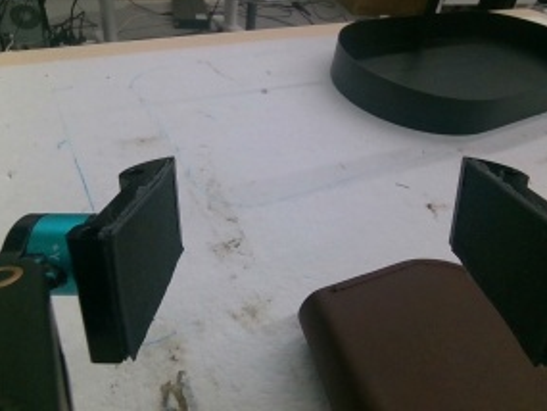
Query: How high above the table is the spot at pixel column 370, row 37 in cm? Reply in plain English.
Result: Its height is 1.8 centimeters.
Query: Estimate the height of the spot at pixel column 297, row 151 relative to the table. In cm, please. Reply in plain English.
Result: It's 0.0 centimeters up.
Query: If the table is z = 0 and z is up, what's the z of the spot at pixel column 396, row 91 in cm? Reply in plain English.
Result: It's 2.6 centimeters up.
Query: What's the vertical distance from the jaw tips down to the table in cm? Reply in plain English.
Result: I'd estimate 7.8 centimeters.
